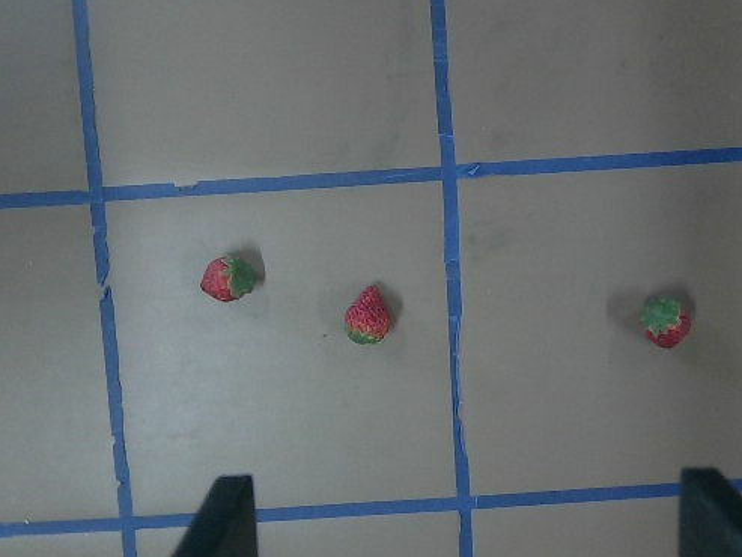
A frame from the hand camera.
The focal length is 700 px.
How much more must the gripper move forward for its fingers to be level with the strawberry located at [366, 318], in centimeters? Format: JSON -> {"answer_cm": 30.6}
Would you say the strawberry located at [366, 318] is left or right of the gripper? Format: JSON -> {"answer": "left"}
